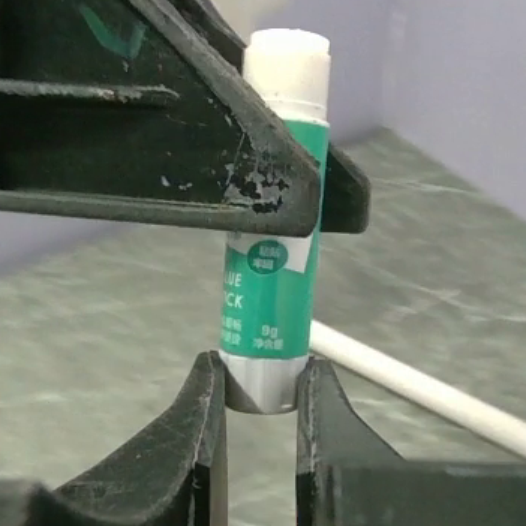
- estimated width of the white cap at (286, 54): 1.7 centimeters
- estimated depth of the white cap at (286, 54): 12.6 centimeters
- the green glue stick depth: 12.9 centimeters
